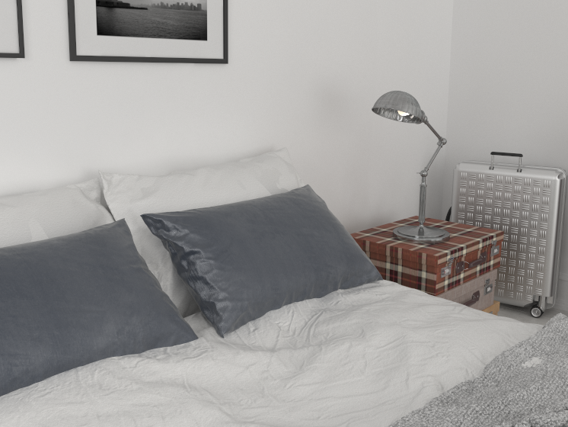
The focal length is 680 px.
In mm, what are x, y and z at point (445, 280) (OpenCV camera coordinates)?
(716, 299, 3015)

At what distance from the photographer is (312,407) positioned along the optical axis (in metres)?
1.72

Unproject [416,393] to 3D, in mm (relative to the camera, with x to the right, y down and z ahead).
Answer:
(337, 456, 1730)

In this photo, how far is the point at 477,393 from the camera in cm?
166

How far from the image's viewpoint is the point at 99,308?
5.80ft

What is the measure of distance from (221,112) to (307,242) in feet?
2.55

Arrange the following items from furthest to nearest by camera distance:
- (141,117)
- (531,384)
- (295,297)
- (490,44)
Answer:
(490,44) → (141,117) → (295,297) → (531,384)

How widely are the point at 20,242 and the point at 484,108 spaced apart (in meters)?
2.97

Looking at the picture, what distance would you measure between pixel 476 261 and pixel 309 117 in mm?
1036

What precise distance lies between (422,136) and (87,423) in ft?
9.79

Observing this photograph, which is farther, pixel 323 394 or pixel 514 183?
pixel 514 183

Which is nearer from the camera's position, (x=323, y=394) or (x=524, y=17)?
(x=323, y=394)

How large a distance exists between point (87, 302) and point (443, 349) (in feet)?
3.23

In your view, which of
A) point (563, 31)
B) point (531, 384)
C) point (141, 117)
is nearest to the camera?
point (531, 384)

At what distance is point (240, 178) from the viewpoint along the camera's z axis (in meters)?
2.59

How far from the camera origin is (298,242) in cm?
235

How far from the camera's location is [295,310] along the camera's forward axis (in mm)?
2247

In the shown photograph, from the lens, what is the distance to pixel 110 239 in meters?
1.98

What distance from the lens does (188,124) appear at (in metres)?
2.71

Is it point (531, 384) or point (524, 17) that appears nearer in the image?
point (531, 384)

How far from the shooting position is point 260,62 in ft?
9.68

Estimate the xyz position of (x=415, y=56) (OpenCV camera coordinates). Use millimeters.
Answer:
(755, -900, 3852)

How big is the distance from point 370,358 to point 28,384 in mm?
900
